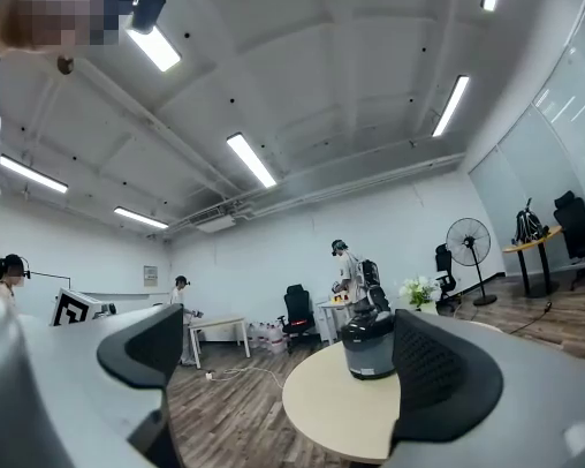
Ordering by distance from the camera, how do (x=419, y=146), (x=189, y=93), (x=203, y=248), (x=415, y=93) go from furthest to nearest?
(x=203, y=248)
(x=419, y=146)
(x=415, y=93)
(x=189, y=93)

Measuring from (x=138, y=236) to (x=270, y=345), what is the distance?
453.0 centimetres

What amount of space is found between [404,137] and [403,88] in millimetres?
1441

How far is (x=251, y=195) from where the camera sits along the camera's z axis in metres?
3.90

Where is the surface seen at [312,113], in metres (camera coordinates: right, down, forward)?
(0.382, -2.156, 2.734)

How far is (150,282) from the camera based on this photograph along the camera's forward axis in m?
3.97

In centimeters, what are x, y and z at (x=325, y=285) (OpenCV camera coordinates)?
(69.3, 107.8, 356.2)

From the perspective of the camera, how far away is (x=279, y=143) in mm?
3214

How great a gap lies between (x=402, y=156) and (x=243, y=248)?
4560mm

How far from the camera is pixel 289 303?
11.171 feet

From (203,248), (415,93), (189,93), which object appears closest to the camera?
(189,93)

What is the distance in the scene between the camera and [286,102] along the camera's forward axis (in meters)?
2.40

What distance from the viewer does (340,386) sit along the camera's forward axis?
0.58 metres

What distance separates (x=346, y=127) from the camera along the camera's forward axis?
3119 millimetres

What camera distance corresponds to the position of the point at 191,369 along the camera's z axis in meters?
2.32

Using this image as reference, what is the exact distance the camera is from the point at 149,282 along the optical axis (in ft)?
12.88

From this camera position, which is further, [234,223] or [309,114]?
[234,223]

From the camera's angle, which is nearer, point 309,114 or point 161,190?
point 309,114

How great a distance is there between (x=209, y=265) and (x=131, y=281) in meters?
2.15

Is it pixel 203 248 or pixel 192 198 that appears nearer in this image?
pixel 192 198

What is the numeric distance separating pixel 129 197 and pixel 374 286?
5.10 meters

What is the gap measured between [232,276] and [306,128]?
3.76 m

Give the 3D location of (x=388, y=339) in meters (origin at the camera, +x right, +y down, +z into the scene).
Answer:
(0.374, 0.408, 0.573)
